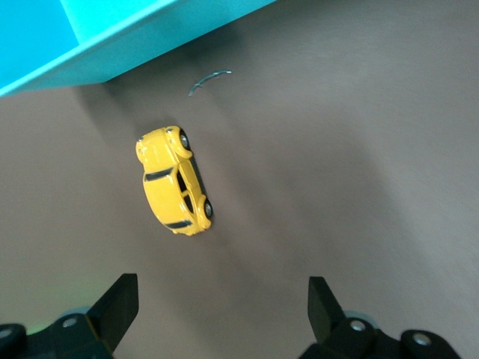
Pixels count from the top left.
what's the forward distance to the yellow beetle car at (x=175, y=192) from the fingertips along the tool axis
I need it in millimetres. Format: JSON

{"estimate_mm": 94}

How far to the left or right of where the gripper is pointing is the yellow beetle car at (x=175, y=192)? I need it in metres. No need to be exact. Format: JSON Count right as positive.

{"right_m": -0.05}

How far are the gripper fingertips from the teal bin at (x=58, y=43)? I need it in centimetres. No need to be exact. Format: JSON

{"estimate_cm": 24}

